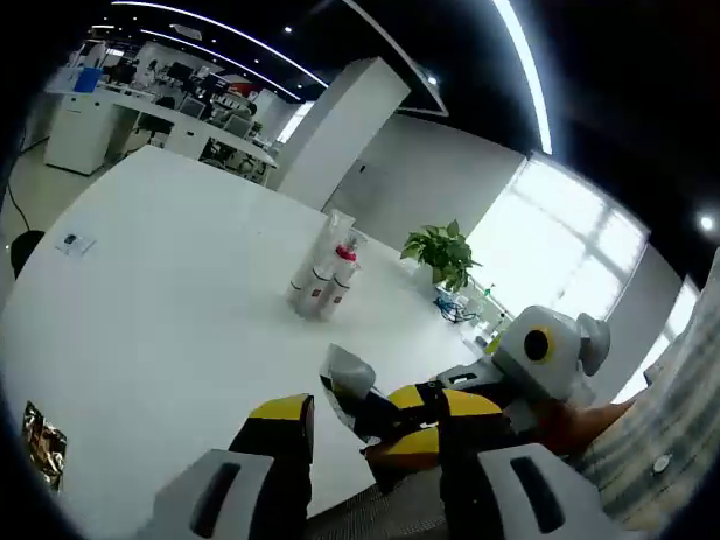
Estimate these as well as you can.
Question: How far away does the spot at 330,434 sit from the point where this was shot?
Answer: The camera is 23.8 cm from the spot at 330,434.

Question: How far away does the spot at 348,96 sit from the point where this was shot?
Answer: The camera is 229.4 cm from the spot at 348,96.

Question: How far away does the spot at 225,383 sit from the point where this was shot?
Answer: The camera is 21.7 cm from the spot at 225,383.

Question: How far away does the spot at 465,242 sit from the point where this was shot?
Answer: The camera is 119.0 cm from the spot at 465,242.

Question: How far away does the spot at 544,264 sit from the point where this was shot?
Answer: The camera is 200.8 cm from the spot at 544,264.

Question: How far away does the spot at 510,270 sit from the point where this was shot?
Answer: The camera is 222.4 cm from the spot at 510,270.

